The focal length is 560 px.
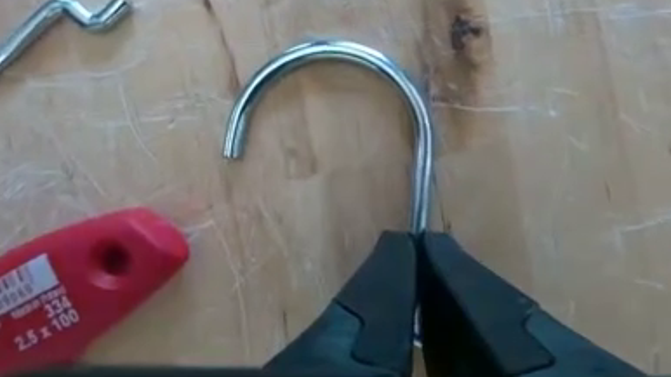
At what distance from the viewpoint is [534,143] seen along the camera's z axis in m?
0.103

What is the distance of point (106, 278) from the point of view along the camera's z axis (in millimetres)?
109

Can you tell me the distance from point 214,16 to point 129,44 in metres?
0.020

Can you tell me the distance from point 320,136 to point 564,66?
0.156 ft

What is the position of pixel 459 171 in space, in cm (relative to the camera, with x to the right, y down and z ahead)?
(2.4, -0.3, 10.6)

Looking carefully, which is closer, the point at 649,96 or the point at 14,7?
the point at 649,96

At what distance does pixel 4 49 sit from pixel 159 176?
0.150 ft

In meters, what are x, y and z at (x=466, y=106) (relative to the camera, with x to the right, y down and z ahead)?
(0.025, -0.015, 0.105)

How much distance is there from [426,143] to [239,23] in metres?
0.045

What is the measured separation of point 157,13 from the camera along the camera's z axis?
0.117 m

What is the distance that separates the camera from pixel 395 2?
0.107 metres

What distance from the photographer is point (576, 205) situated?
0.102m

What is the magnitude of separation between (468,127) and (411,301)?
0.041 m

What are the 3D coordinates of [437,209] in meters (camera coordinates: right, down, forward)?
(0.019, 0.004, 0.108)

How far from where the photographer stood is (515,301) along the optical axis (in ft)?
0.246

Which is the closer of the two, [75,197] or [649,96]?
[649,96]

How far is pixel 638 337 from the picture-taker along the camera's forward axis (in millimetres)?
102

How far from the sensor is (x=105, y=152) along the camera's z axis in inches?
4.77

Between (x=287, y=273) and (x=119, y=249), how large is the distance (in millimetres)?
33

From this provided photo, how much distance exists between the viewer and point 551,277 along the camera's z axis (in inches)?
4.10
